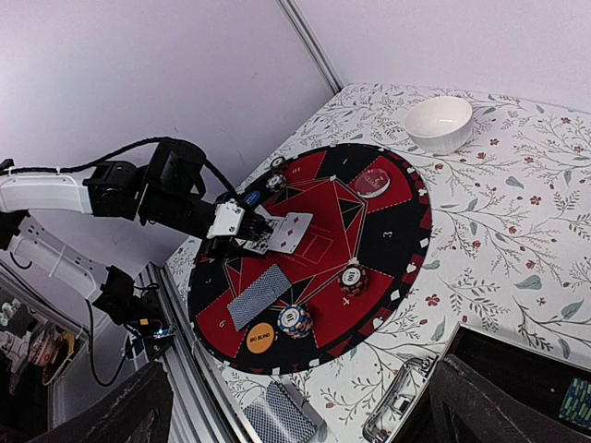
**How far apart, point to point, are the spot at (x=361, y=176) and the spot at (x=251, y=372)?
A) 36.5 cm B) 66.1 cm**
A

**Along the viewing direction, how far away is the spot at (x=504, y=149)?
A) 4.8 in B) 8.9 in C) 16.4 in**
C

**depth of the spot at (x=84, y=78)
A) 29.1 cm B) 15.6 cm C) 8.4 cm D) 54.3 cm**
D

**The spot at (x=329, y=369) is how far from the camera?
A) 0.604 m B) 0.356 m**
B

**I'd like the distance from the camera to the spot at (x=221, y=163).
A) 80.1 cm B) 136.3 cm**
A

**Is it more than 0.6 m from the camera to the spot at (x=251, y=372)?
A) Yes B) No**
B

